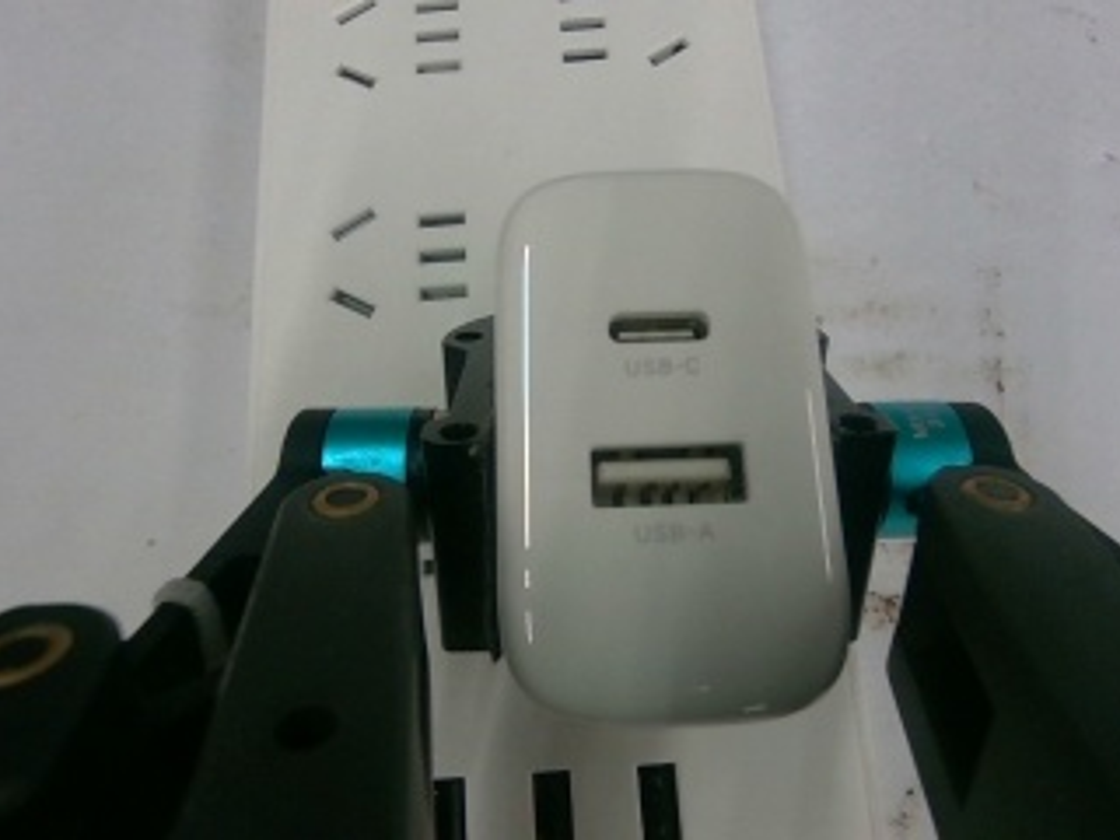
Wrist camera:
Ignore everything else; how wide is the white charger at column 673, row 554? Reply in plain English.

Side to side, the width of the white charger at column 673, row 554 is about 3.4 cm.

